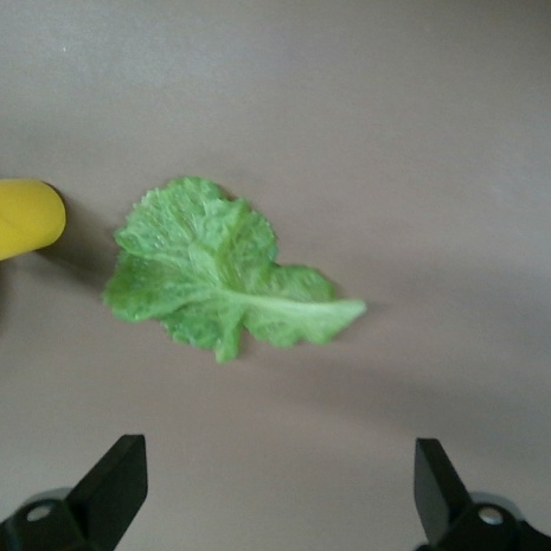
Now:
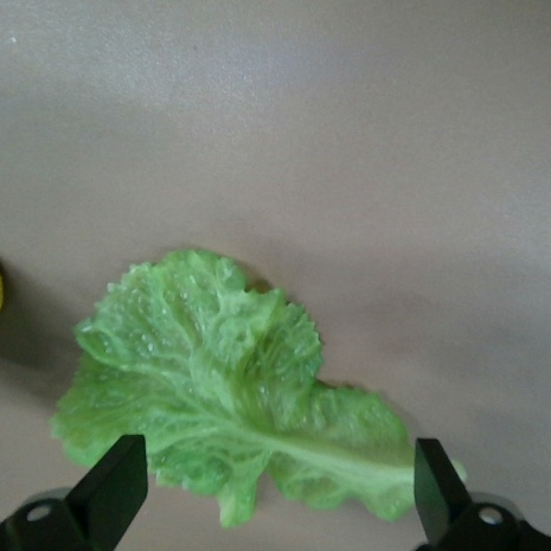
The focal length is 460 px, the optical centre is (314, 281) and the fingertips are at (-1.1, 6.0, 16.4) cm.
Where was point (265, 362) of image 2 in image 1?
[238, 250]
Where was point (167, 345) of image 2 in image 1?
[174, 241]
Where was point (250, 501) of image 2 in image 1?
[234, 343]
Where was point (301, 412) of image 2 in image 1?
[263, 281]
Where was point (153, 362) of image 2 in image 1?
[165, 252]
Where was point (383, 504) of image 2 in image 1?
[316, 328]
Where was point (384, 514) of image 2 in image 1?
[318, 337]
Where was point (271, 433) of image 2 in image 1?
[243, 292]
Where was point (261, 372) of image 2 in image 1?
[236, 257]
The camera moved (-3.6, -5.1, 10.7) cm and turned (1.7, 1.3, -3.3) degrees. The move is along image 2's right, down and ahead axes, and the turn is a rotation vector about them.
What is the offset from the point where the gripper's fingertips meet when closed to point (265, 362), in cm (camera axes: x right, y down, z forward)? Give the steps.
In image 1: (238, 250)
Lens distortion: small
With the camera's turn undone = (238, 250) rotated by (-1.7, -1.3, 3.3) degrees = (229, 259)
Shift in y = 259 - 362 = -103 px
Pixels from centre = 259 - 281 = -22 px
Depth = (focal length * move down - pixels from centre * move ahead) / shift = (460 * (-5.1) - (-22) * 10.7) / (-103) = (-2346 - (-235.4)) / (-103) = -2110.6 / (-103) = 20.5 cm
Right of the camera = (x - centre x) * depth / focal length = (265 - 314) * 20.5 / 460 = -2.2 cm
Down from the camera = (y - centre y) * depth / focal length = (362 - 281) * 20.5 / 460 = 3.6 cm
Offset = (right, down, depth) - fingertips = (-2.2, 3.6, 20.5) - (-1.1, 6.0, 16.4) = (-1.1, -2.4, 4.1) cm
Would closing now pinch that exact spot? no
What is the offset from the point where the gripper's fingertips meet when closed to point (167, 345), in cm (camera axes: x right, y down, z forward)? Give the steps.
In image 1: (174, 241)
Lens distortion: small
With the camera's turn undone = (174, 241) rotated by (-1.7, -1.3, 3.3) degrees = (165, 246)
Shift in y = 246 - 345 = -99 px
Pixels from centre = 246 - 281 = -35 px
Depth = (focal length * move down - pixels from centre * move ahead) / shift = (460 * (-5.1) - (-35) * 10.7) / (-99) = (-2346 - (-374.5)) / (-99) = -1971.5 / (-99) = 19.9 cm
Right of the camera = (x - centre x) * depth / focal length = (167 - 314) * 19.9 / 460 = -6.4 cm
Down from the camera = (y - centre y) * depth / focal length = (345 - 281) * 19.9 / 460 = 2.8 cm
Offset = (right, down, depth) - fingertips = (-6.4, 2.8, 19.9) - (-1.1, 6.0, 16.4) = (-5.3, -3.2, 3.5) cm
Would closing now pinch that exact spot? no
